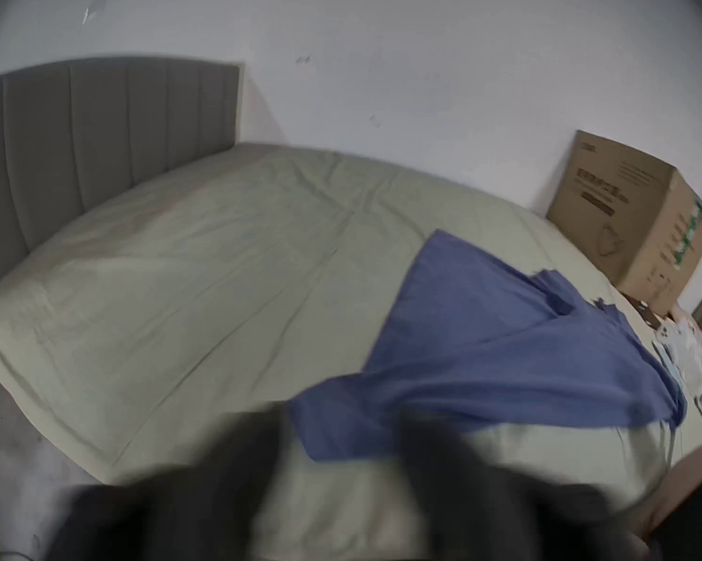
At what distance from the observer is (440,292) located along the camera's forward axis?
0.351m

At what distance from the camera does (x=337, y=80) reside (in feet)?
2.988

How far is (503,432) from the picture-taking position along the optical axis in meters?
0.197

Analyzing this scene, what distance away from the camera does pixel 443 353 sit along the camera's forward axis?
0.840 feet

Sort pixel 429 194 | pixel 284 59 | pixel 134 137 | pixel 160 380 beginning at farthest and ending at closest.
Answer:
pixel 284 59, pixel 429 194, pixel 134 137, pixel 160 380

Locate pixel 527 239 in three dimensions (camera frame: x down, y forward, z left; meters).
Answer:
(-0.127, 0.686, -0.524)

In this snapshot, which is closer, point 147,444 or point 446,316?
point 147,444

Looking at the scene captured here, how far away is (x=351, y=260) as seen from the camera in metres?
0.372

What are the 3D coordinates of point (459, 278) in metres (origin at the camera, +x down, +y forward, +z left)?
(-0.004, 0.391, -0.166)

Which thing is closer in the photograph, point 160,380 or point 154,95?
point 160,380

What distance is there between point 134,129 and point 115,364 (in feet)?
2.004

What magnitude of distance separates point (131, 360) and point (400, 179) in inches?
34.23

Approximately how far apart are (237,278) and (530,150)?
1318mm

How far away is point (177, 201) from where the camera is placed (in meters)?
0.450

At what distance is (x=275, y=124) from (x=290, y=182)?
632 millimetres

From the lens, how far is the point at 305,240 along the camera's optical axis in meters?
0.398

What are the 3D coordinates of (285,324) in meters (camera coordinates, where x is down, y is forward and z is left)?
(0.043, 0.256, 0.064)

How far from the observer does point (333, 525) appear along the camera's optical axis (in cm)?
12.3

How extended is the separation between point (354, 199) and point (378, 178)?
26.6cm

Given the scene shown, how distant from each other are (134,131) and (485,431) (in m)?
0.852

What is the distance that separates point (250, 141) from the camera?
1068 mm

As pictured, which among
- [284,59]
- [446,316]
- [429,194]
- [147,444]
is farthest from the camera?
[284,59]

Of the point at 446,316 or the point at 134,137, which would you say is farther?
the point at 134,137
